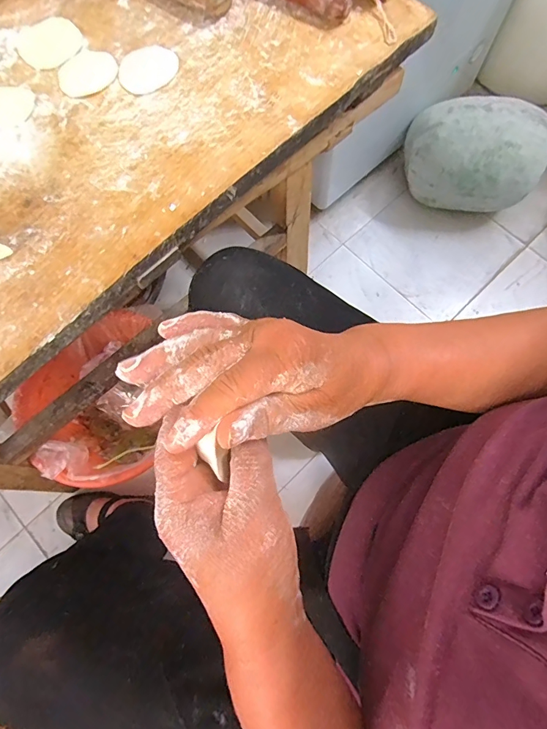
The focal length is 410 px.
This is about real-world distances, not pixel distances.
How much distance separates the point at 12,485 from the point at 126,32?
1.985ft

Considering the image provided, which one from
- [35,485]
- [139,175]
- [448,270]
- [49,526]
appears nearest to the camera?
[139,175]

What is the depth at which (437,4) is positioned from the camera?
43.51 inches

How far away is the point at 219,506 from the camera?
0.718 feet

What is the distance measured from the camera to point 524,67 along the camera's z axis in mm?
1117

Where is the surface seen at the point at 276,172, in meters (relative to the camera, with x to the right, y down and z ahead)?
(0.003, -0.223, 0.475)

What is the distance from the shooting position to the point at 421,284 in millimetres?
899

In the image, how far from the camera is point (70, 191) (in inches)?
15.97

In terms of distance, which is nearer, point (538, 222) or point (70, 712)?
point (70, 712)

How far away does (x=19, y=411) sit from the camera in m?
0.614

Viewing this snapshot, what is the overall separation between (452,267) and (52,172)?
793 millimetres

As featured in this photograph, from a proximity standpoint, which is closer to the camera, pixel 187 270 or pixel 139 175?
pixel 139 175

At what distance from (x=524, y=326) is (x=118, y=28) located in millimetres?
533

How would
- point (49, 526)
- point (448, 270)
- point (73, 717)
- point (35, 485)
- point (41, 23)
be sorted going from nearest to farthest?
point (73, 717) < point (41, 23) < point (35, 485) < point (49, 526) < point (448, 270)

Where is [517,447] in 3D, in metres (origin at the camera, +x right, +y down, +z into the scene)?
(0.145, 0.050, 0.243)

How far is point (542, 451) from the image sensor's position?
0.227m

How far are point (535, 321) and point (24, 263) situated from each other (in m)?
0.437

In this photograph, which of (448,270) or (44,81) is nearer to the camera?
(44,81)

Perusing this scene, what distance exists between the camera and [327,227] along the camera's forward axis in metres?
0.955

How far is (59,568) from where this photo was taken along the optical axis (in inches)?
15.43

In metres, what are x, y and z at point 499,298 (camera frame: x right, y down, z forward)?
(0.491, -0.144, 0.888)

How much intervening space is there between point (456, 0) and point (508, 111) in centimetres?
55.5

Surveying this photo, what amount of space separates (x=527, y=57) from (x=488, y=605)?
1.399m
